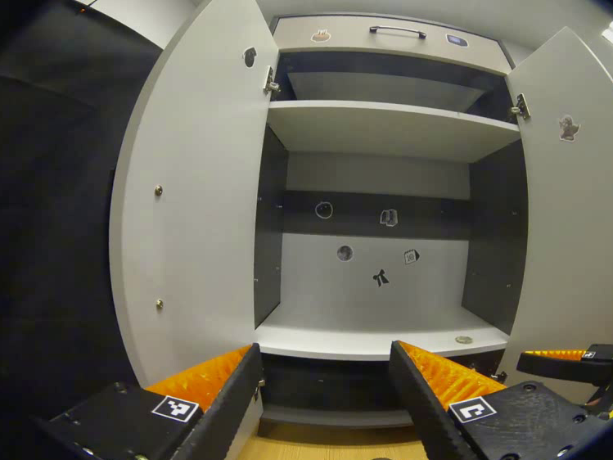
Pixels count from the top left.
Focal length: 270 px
[INFO] camera depth of the spot at (250, 50): 28.5 cm
[INFO] which nearer the spot at (401, 156) vs the spot at (259, 151): the spot at (259, 151)
[INFO] lens-to-spot at (395, 255) distance: 62.2 cm
[INFO] measured depth of the spot at (313, 334): 44.7 cm
[INFO] farther one between the spot at (124, 200) and the spot at (400, 102): the spot at (400, 102)
[INFO] line length the spot at (313, 334) to the spot at (250, 50): 54.3 cm
